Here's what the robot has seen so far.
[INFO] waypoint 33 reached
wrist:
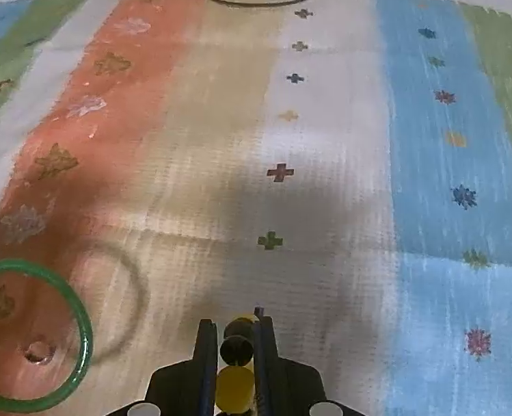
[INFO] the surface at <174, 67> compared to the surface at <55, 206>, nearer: the surface at <55, 206>
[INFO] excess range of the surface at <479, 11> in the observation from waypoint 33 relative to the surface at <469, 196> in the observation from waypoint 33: 16.9 cm
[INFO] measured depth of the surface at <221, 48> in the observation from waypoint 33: 40.8 cm
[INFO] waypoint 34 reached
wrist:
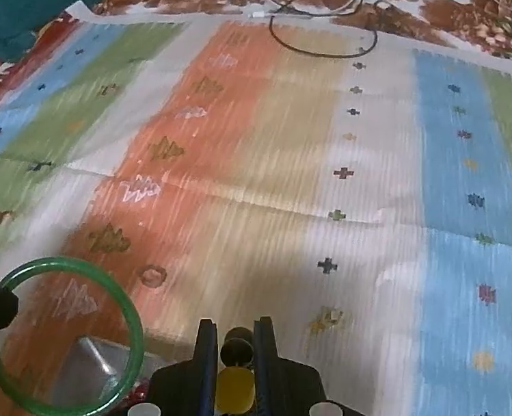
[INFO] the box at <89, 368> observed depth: 24.4 cm
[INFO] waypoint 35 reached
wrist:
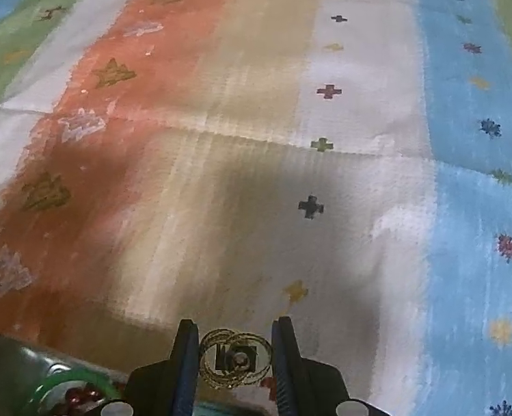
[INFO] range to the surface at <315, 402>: 8.4 cm
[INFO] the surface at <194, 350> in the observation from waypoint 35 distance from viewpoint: 11.1 cm
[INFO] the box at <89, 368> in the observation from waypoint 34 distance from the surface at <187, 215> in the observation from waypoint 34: 17.8 cm
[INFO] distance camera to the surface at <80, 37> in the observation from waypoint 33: 44.4 cm
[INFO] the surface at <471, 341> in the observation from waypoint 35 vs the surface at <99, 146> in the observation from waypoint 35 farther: the surface at <99, 146> in the observation from waypoint 35
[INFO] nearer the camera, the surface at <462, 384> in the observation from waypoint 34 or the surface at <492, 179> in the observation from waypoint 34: the surface at <462, 384> in the observation from waypoint 34
